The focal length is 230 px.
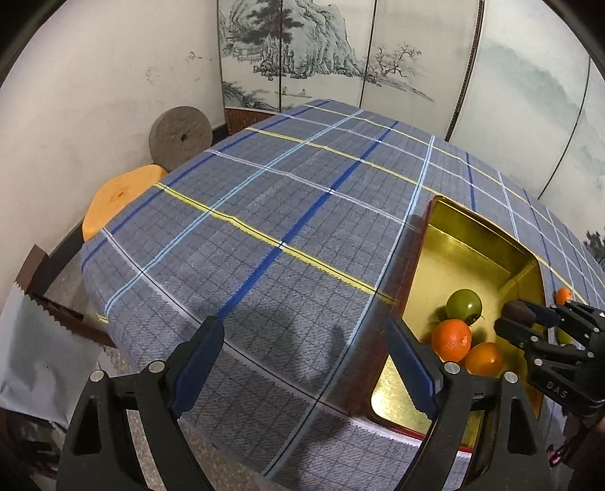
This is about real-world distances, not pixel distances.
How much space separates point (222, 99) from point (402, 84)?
49.59 inches

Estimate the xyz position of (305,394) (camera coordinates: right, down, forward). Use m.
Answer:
(0.002, 0.102, 0.148)

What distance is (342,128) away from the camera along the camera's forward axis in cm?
42.8

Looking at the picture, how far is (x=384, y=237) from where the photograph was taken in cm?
24.6

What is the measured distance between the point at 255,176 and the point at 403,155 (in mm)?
275

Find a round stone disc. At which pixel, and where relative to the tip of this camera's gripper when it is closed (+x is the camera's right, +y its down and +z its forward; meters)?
(180, 132), offset (-0.773, -0.808, 1.028)

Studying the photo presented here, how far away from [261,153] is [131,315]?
0.972 ft

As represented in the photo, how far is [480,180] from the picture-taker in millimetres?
367

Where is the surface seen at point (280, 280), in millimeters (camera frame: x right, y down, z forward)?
(-21, 22, 206)

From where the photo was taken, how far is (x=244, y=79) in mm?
1131

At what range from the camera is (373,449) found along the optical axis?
120mm

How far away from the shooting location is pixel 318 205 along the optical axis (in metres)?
0.271

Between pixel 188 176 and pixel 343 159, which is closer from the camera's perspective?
pixel 188 176

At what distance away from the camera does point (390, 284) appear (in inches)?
8.25

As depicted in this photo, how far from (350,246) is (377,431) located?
176mm

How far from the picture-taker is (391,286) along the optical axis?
0.682ft

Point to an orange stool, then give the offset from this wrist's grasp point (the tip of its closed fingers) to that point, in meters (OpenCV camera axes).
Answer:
(121,196), offset (-0.530, -0.206, 0.377)

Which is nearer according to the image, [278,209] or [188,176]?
[278,209]

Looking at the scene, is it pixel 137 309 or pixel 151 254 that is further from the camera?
pixel 151 254
